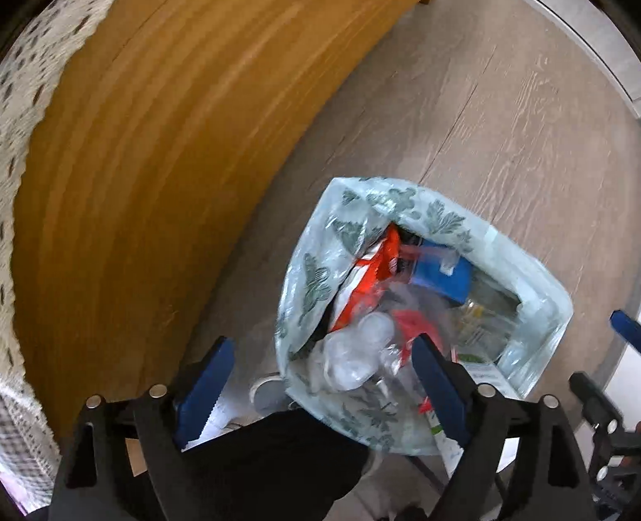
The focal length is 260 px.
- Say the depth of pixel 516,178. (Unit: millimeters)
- 332 millimeters
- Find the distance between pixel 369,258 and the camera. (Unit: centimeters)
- 19.5 centimeters
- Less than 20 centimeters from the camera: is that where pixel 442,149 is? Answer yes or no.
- No
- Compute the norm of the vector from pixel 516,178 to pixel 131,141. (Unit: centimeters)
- 50.8 centimeters
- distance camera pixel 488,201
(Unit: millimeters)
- 345 millimeters
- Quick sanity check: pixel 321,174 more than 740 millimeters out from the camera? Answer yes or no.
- No
